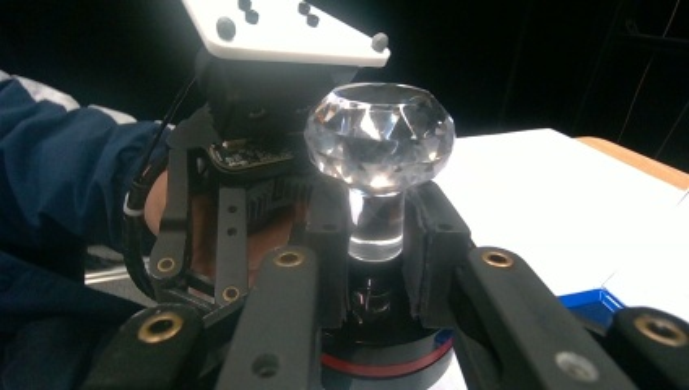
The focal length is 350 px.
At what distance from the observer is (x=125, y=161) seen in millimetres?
239

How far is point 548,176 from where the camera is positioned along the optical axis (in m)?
0.414

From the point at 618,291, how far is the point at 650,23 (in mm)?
1338

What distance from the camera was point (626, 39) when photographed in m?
1.158

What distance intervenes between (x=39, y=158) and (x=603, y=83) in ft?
5.085

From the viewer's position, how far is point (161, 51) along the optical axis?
93.6 centimetres

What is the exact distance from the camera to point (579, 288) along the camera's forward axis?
0.259m

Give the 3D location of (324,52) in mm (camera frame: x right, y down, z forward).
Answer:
(-6, -46, 114)

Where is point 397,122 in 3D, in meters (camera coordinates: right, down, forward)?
(0.012, -0.016, 0.081)

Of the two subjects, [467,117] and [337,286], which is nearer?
[337,286]

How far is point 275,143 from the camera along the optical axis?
15.1 cm

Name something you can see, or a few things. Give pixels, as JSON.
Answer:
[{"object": "faceted clear knob", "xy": [379, 135]}]

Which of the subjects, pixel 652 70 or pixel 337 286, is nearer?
pixel 337 286

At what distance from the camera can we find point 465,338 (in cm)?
6.9

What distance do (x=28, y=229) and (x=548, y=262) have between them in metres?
0.390

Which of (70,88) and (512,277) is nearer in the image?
(512,277)

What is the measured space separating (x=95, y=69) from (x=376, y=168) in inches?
44.22

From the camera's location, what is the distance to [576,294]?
0.761ft
